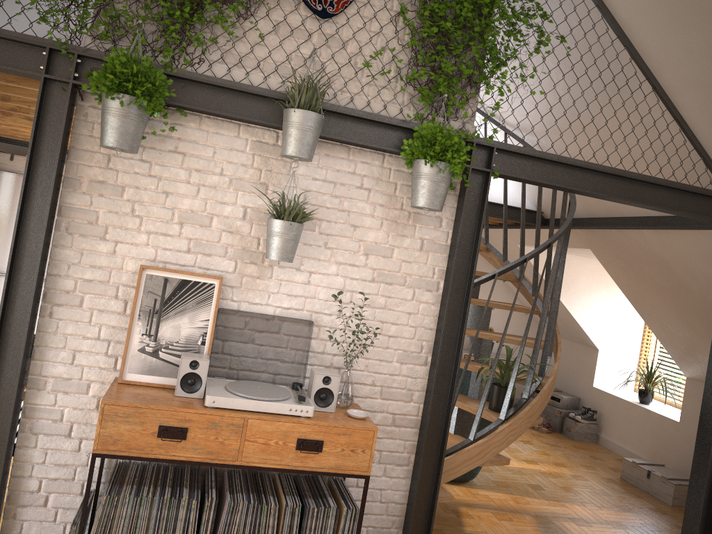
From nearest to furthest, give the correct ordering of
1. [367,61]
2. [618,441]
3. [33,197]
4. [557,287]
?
1. [33,197]
2. [367,61]
3. [557,287]
4. [618,441]

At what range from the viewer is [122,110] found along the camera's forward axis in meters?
2.83

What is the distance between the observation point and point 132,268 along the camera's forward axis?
3.12m

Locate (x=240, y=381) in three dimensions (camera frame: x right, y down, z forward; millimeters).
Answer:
(-586, 715, 3135)

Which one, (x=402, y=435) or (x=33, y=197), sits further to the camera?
(x=402, y=435)

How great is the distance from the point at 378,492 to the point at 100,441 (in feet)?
5.11

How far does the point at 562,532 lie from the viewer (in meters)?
4.54

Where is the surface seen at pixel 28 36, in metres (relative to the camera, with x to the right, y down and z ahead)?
(-1.57, -0.98, 2.95)

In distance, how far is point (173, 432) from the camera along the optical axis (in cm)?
273

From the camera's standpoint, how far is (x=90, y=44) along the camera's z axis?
3031mm

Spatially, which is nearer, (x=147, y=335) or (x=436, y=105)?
(x=147, y=335)

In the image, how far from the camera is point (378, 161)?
11.2ft

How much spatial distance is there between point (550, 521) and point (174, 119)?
13.1 feet

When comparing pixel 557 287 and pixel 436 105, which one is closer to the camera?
pixel 436 105

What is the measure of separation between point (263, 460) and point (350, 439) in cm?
42

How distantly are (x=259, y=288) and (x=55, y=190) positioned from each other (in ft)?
3.62

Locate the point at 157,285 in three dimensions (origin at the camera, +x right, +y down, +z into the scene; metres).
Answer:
(-1.00, 0.22, 3.10)

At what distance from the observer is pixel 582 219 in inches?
224

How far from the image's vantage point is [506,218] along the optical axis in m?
5.48

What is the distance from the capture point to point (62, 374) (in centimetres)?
305

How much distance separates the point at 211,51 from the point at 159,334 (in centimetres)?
147

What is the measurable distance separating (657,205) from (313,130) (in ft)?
7.10

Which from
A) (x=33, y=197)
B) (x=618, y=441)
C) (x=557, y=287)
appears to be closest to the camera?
(x=33, y=197)
